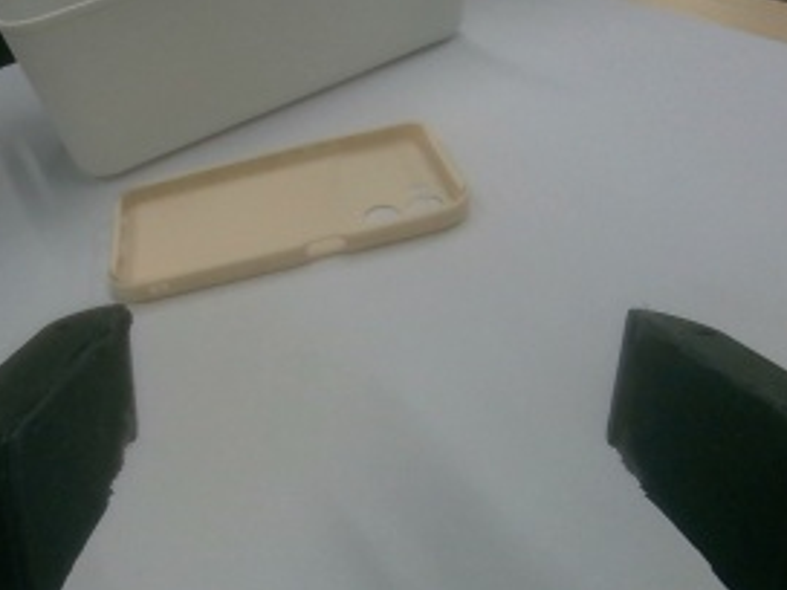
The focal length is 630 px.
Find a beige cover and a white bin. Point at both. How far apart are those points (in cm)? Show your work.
Beige cover: at (342, 195), depth ~ 31.1 cm
White bin: at (169, 41), depth ~ 31.9 cm
Difference in the image plane ~ 11.9 cm
Depth difference = 31.9 - 31.1 = 0.8 cm
Straight-line distance = sqrt(difference in the image plane**2 + depth difference**2) = sqrt(11.9**2 + 0.8**2) = 11.9 cm
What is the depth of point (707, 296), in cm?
23.6
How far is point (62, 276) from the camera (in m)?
0.303
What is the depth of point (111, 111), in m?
0.327
